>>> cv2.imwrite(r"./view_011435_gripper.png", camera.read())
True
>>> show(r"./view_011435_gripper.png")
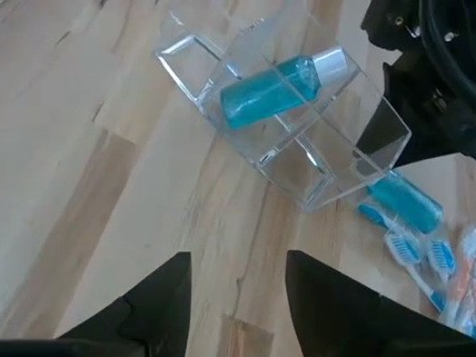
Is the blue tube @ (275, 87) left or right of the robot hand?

Confirmed: right.

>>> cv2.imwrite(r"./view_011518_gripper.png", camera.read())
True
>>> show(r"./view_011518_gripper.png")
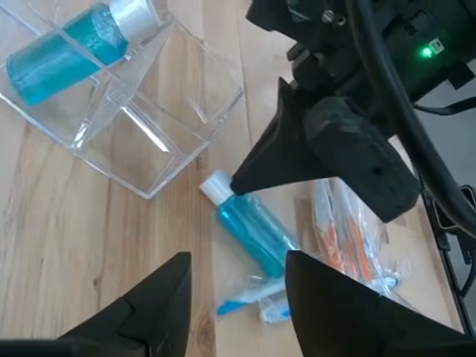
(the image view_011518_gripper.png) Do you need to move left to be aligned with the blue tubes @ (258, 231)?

no

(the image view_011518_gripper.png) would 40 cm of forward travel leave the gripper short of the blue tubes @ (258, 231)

no

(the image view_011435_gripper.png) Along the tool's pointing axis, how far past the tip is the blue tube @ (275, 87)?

I'd say 16.1 cm.

